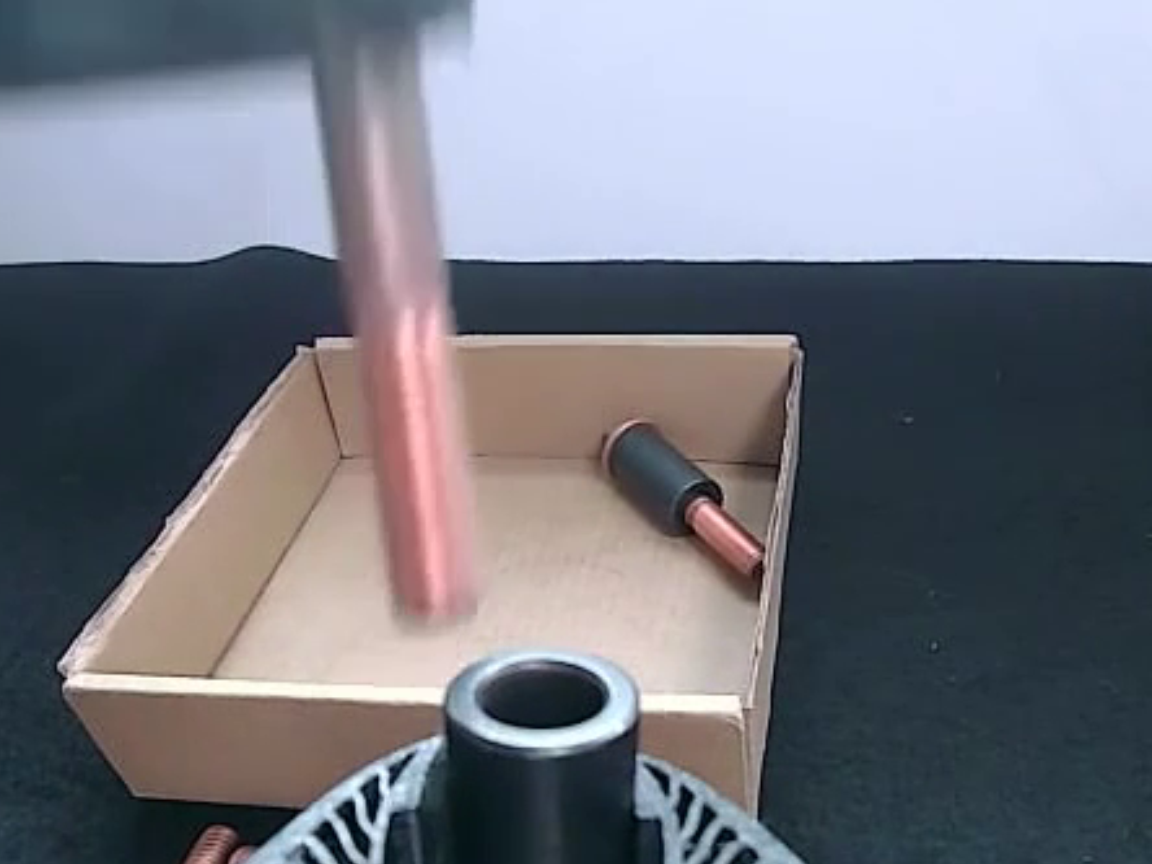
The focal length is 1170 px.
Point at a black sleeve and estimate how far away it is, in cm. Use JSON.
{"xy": [538, 862], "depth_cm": 11.5}
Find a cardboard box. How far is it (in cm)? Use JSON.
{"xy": [413, 701], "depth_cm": 24.8}
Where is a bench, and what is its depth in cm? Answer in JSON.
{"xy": [1046, 769], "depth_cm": 27.2}
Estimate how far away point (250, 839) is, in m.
0.278
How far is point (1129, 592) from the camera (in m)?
0.313
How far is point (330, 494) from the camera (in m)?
0.384
